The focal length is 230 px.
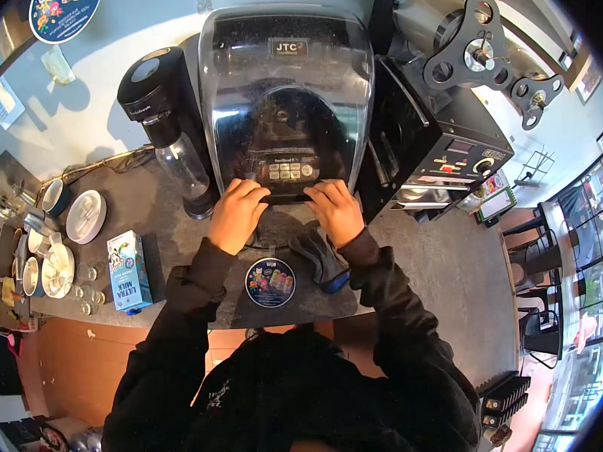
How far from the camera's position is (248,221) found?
1.094 feet

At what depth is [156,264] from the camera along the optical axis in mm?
522

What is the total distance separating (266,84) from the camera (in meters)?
0.482

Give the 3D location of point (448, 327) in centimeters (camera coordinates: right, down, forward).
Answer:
(43.1, 28.3, 52.1)

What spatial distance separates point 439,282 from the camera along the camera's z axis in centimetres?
57.5

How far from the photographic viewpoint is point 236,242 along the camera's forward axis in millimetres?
331

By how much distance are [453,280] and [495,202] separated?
0.336 m

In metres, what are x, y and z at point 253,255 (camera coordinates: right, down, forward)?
(-0.118, 0.072, 0.560)

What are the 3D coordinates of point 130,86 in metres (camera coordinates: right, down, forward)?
(-0.262, -0.226, 0.239)

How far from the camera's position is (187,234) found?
0.563 metres

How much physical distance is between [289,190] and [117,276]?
0.474m

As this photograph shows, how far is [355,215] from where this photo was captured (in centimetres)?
36.1

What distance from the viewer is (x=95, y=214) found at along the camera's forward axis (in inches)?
20.38

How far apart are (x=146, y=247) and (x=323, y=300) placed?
493mm

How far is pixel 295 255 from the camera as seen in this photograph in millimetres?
549

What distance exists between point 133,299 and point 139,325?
4.16 inches
